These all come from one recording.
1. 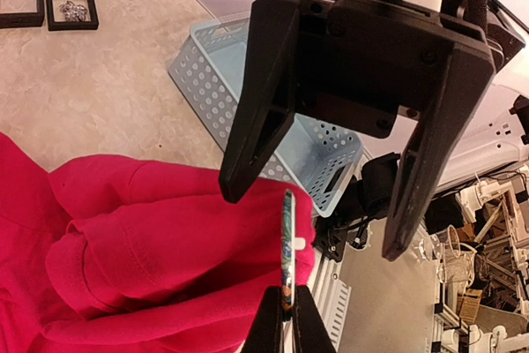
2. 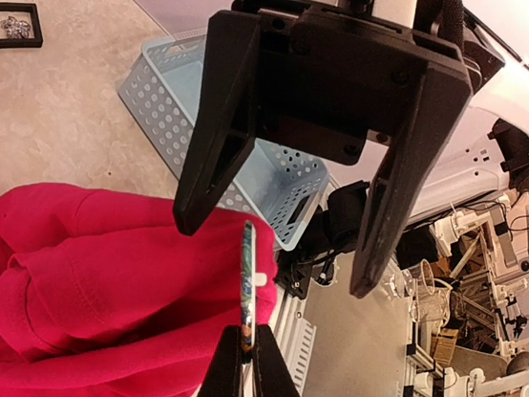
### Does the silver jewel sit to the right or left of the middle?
Left

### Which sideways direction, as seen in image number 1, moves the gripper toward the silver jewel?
Left

